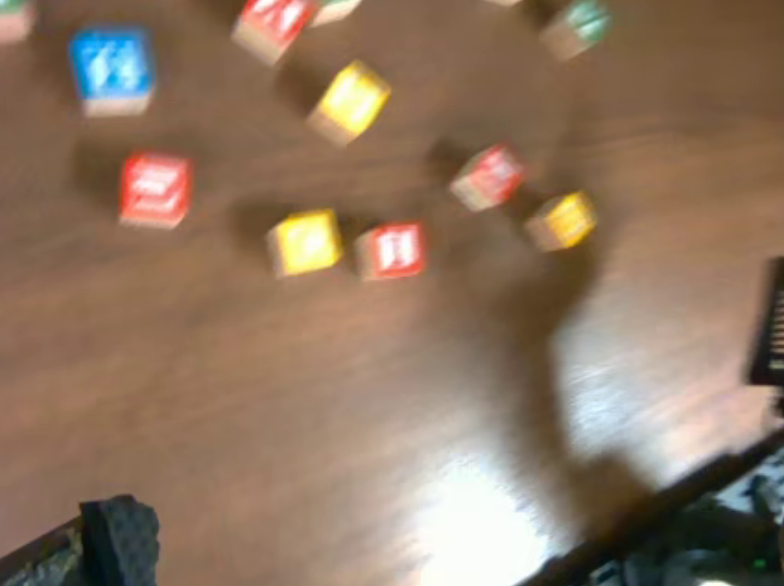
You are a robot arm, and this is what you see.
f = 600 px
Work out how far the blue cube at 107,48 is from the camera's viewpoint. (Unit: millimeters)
307mm

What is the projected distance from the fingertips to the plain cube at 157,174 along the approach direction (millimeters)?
248mm

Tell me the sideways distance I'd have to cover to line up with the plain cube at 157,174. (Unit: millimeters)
left 157mm

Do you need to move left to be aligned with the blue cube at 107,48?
yes

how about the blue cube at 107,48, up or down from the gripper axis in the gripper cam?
up

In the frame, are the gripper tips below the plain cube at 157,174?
yes

